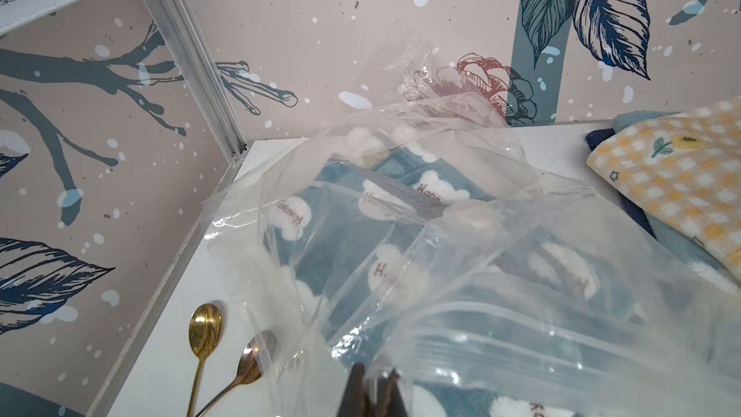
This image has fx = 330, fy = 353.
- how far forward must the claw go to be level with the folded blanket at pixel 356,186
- 308 mm more.
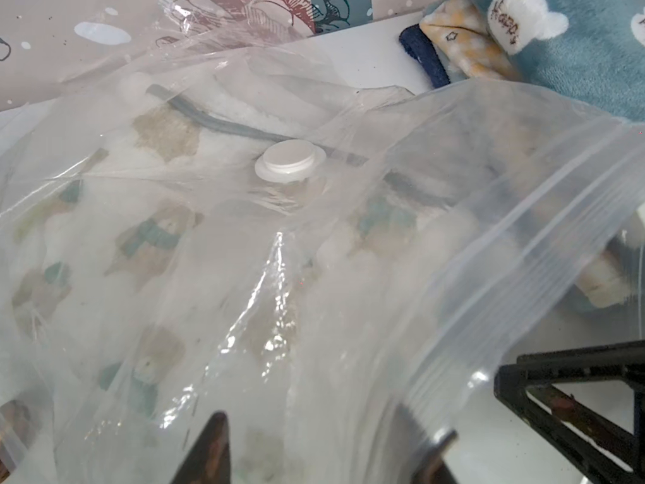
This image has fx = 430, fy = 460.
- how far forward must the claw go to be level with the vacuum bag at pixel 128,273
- 218 mm more.
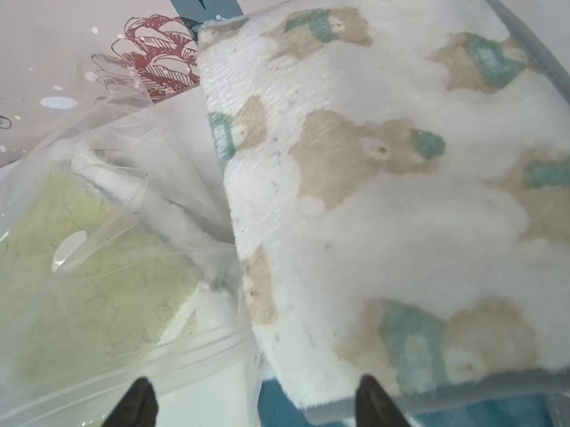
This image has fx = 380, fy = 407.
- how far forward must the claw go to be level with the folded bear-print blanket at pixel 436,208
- 106 mm more.
